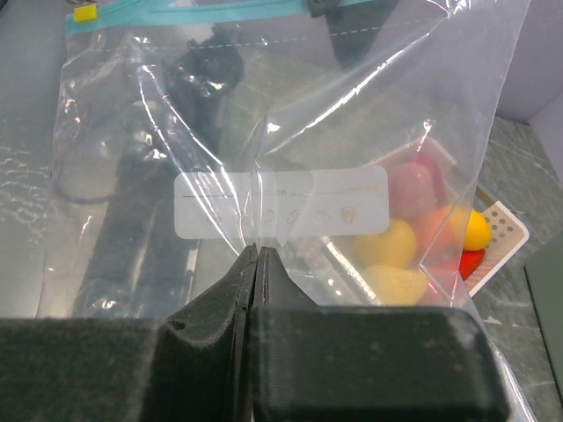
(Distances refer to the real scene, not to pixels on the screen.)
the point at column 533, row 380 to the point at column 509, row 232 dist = 19.8 centimetres
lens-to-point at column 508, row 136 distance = 83.5 centimetres
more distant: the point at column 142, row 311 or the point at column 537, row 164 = The point at column 537, row 164
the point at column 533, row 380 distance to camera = 50.3 centimetres
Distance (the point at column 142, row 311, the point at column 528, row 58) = 89.1 centimetres
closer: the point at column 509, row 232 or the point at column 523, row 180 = The point at column 509, row 232
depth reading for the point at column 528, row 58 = 78.4 centimetres
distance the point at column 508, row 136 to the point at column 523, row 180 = 13.0 centimetres
